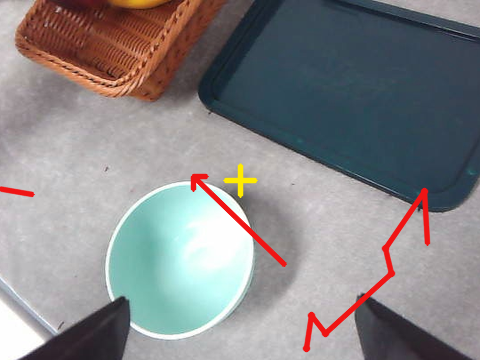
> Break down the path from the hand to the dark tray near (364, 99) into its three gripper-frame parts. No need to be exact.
right by 4 inches / up by 1 inch / forward by 10 inches
